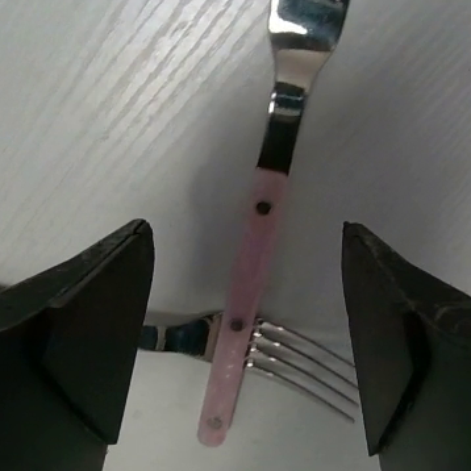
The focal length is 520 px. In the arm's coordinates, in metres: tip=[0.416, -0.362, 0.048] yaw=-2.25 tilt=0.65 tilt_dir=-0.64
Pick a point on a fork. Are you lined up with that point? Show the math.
Fork: pixel (309, 0)
Where the gripper would land if it went straight down: (250, 207)
Offset right in the picture ≈ 0.018 m
Offset up in the picture ≈ 0.066 m
Picture right, in the arm's axes = (cos(yaw), sin(yaw)) = (cos(-2.25), sin(-2.25)) = (-0.628, -0.778)
Picture up, in the arm's axes = (-sin(yaw), cos(yaw)) = (0.778, -0.628)
Move = offset right · picture right + offset up · picture up = 0.018 · (-0.628, -0.778) + 0.066 · (0.778, -0.628) = (0.040, -0.055) m
Goal = tip + move = (0.416, -0.362) + (0.040, -0.055) = (0.456, -0.417) m
Distance to move = √(0.040² + (-0.055)²) = 0.068 m
Lined up (within 0.02 m)? 0.068 ≥ 0.02, so no
